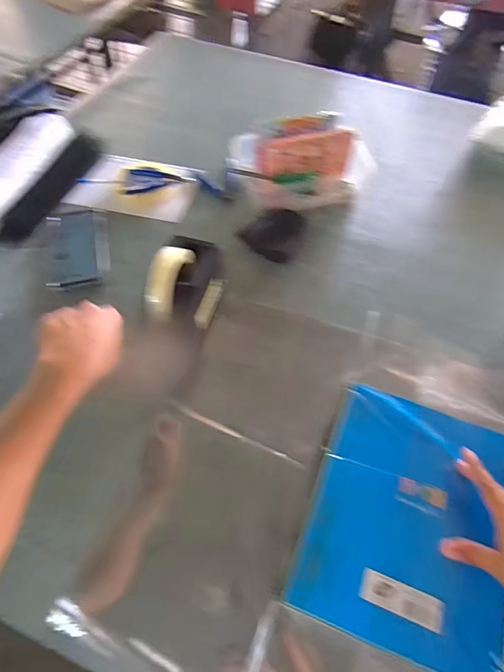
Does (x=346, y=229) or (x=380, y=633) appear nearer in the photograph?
(x=380, y=633)

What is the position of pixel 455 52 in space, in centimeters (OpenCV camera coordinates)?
(102.5, -142.1, 206.6)

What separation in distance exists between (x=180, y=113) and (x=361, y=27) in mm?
787

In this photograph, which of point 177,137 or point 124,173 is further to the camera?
point 177,137

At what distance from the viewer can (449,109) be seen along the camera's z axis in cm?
92.4

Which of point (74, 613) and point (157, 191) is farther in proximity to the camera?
point (157, 191)

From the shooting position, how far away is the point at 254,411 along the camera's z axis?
61.1cm

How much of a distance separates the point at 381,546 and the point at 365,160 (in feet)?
2.038

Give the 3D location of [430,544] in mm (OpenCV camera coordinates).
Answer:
(179, 207, 412)

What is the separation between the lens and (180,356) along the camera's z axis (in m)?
0.606

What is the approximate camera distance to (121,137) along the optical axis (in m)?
1.100

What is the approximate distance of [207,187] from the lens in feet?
2.559

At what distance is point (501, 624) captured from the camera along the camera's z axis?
377mm

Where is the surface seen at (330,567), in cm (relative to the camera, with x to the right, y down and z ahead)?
(7.9, 23.1, 41.4)

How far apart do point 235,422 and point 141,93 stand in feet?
3.044

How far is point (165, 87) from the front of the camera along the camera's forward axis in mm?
1093

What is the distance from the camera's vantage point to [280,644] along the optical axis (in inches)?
16.54

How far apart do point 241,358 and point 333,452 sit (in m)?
0.216

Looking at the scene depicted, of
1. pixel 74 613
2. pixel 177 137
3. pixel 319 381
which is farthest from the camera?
pixel 177 137

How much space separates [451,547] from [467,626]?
65 millimetres

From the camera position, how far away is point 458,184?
2.732ft

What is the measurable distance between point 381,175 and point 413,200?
3.56 inches

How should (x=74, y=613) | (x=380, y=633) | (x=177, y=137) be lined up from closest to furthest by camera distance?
1. (x=380, y=633)
2. (x=74, y=613)
3. (x=177, y=137)
